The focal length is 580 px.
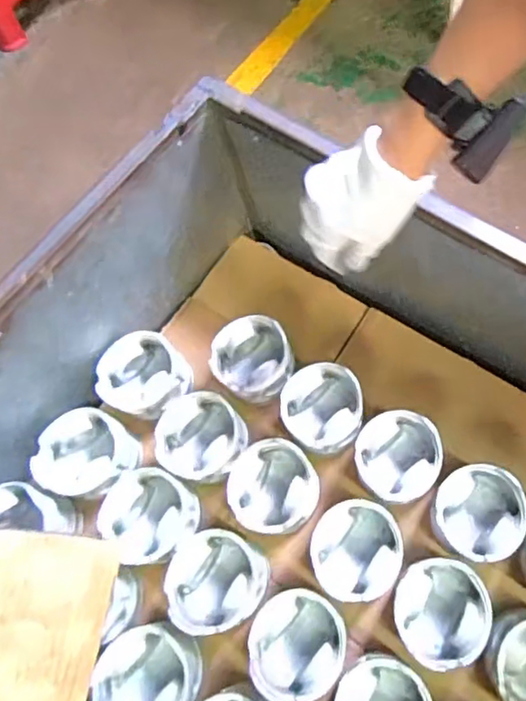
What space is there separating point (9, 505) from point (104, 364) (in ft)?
0.567

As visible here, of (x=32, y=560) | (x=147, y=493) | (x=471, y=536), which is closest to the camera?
(x=32, y=560)

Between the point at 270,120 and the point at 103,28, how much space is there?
117.5 cm

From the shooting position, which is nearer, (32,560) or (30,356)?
(32,560)

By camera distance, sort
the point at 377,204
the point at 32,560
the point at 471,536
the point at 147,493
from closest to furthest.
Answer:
the point at 377,204
the point at 32,560
the point at 471,536
the point at 147,493

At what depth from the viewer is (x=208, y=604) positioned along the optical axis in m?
0.683

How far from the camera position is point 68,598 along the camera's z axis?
0.594 meters

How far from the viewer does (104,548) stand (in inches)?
24.07

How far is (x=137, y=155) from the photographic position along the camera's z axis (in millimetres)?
589

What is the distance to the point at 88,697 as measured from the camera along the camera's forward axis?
0.613m

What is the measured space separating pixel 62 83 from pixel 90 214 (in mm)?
1095

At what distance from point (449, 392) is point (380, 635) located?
272mm

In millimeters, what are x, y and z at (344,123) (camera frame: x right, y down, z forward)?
(196, -549, 1310)

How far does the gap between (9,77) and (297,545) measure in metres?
1.355

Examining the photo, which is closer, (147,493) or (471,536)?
(471,536)

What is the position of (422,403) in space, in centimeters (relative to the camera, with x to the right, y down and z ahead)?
(20.1, 5.9, 71.4)

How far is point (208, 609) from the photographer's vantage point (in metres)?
0.681

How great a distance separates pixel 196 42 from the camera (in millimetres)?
1583

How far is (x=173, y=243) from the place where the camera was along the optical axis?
712 millimetres

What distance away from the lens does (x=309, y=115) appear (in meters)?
1.334

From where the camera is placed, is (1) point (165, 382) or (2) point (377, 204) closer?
(2) point (377, 204)

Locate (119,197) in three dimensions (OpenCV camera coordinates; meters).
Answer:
(-0.142, -0.161, 0.601)

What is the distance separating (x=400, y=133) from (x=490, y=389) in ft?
2.739
